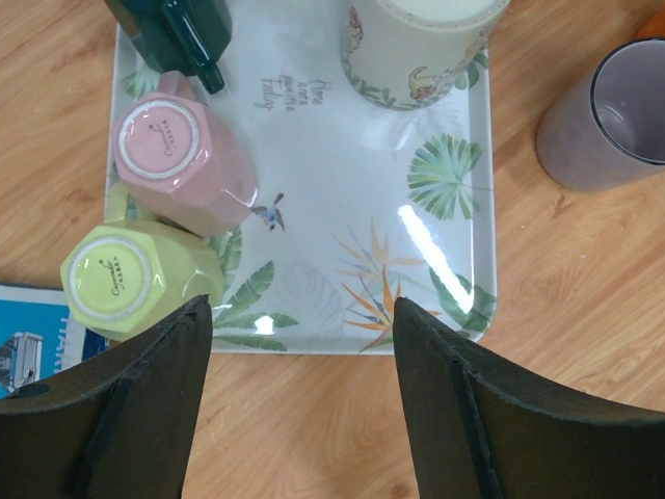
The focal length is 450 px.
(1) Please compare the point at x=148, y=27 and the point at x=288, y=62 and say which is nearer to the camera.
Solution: Of the point at x=148, y=27 and the point at x=288, y=62, the one in front from the camera's view is the point at x=148, y=27.
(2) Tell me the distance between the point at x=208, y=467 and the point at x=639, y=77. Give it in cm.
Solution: Straight-line distance, the point at x=208, y=467 to the point at x=639, y=77: 43.6 centimeters.
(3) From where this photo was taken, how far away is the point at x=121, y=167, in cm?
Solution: The depth of the point at x=121, y=167 is 25.3 centimeters.
